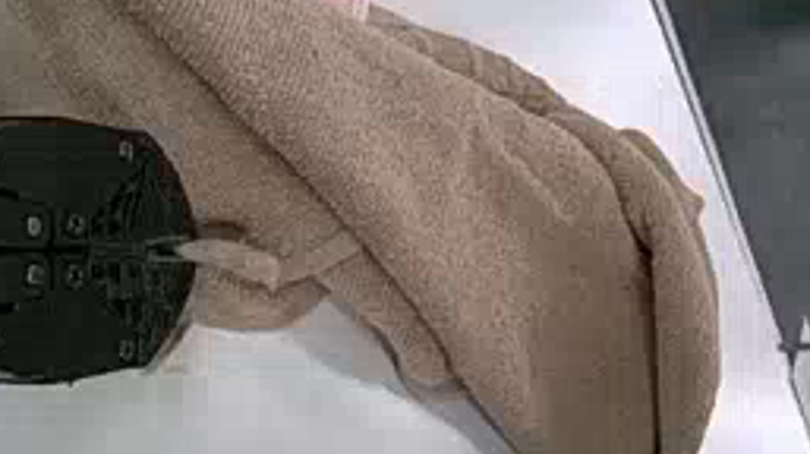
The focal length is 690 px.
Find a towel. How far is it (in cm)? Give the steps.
Position in the image: (411, 190)
Edges: (193, 296), (334, 3)
Span in pixels = sqrt((334 - 193)**2 + (296 - 3)**2) = 325 px
True span ~ 10.3 cm
Depth = focal length * true span / span in pixels = 690 * 10.3 / 325 = 21.9 cm
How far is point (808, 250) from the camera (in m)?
4.094
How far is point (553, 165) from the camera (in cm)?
28.9
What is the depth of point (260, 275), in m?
0.214
